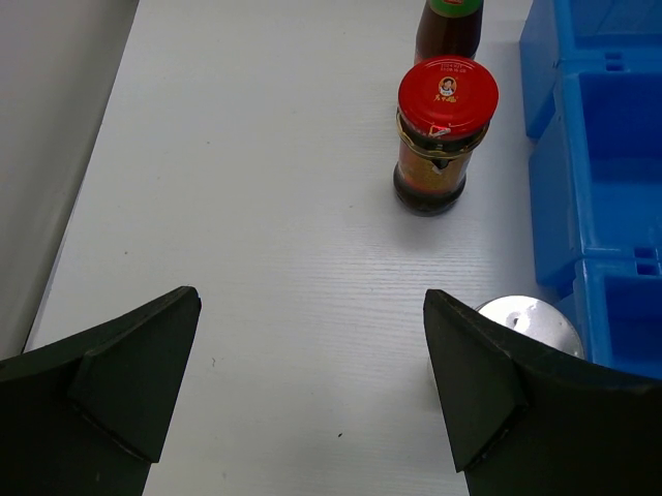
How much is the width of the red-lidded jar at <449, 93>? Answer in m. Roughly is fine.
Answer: 0.06m
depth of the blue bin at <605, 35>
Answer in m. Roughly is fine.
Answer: 0.42m
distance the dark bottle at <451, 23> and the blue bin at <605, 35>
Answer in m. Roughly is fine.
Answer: 0.24m
